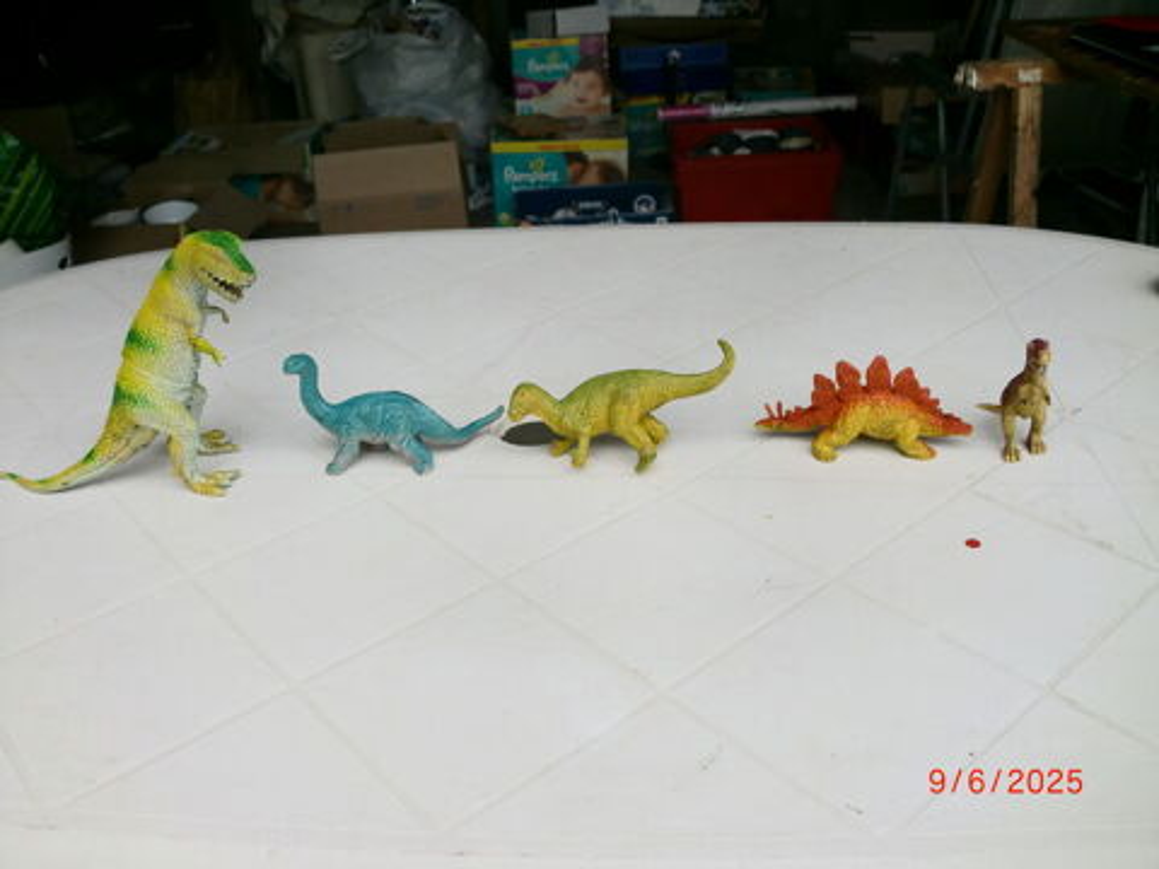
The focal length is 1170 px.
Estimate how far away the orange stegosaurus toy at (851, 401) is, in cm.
88.1
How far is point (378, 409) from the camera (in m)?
0.872
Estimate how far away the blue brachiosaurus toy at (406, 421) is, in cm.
89.8
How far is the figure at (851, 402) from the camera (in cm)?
88.1
